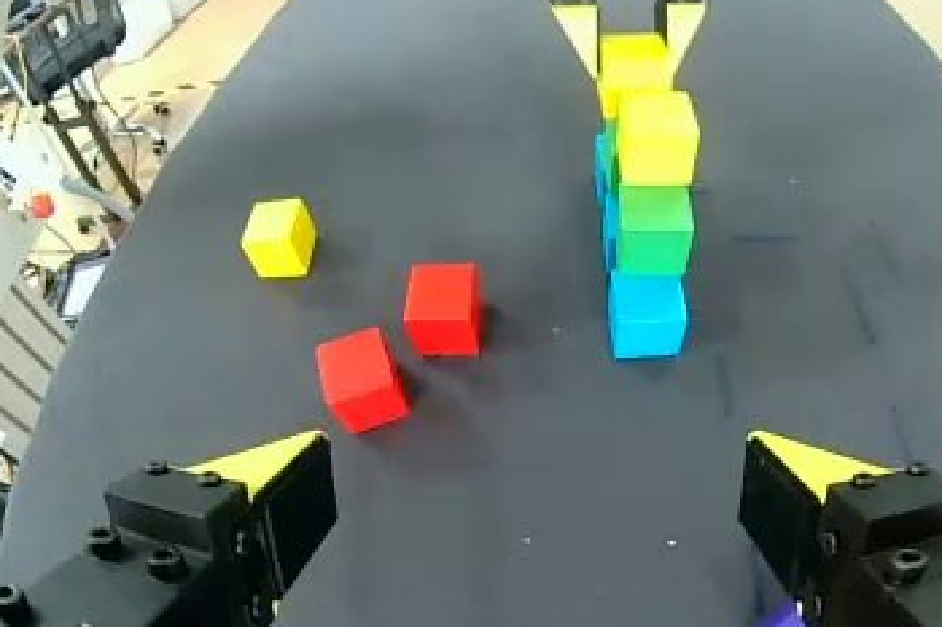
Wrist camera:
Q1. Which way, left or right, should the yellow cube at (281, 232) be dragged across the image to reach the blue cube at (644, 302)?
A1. Right.

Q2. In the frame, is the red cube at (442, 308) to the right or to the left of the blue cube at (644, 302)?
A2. Left.

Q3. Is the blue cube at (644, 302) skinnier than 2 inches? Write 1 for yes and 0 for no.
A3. 1

